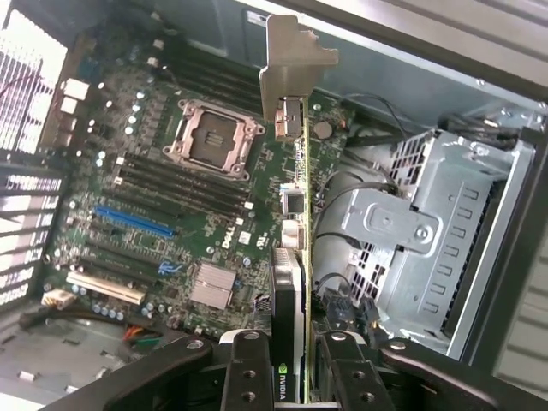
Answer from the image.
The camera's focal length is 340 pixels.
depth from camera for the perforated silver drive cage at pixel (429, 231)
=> 315 mm
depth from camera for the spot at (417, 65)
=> 242 mm
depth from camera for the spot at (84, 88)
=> 350 mm
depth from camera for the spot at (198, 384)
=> 94 mm
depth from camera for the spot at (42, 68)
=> 393 mm
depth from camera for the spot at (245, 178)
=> 387 mm
